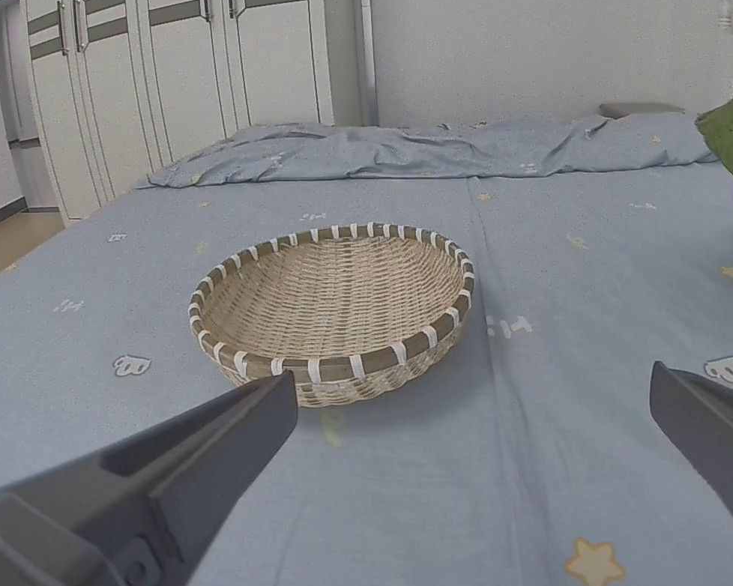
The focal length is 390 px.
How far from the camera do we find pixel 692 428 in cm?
6.8

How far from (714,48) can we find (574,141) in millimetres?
1021

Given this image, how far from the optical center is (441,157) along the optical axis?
0.847 m

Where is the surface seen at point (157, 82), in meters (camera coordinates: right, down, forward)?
(-0.884, -0.764, 1.368)

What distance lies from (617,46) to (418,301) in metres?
1.840

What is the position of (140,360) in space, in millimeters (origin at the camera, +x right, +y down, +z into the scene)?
(-258, 86, 443)

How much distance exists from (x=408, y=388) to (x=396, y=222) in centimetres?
36.2

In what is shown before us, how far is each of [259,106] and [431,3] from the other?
918 mm

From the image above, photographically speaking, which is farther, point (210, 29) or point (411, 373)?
point (210, 29)

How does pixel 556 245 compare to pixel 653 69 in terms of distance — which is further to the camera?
pixel 653 69

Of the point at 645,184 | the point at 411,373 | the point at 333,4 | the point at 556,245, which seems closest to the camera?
the point at 411,373

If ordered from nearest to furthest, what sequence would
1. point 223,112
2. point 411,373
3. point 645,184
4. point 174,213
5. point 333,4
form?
1. point 411,373
2. point 645,184
3. point 174,213
4. point 333,4
5. point 223,112

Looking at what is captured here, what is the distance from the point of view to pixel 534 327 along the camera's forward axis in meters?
0.391

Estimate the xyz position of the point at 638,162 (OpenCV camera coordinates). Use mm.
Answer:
(638, -286, 731)

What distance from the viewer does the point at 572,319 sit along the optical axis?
15.33 inches

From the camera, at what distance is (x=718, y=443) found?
0.193 ft

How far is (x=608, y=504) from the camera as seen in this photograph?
0.751ft

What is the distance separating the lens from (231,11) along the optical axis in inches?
46.06

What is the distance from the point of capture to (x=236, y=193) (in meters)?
0.897

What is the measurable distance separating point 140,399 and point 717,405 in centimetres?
45.5

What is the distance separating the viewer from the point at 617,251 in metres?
0.475

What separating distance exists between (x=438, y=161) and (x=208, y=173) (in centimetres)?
60.2

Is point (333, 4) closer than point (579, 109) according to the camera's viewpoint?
Yes
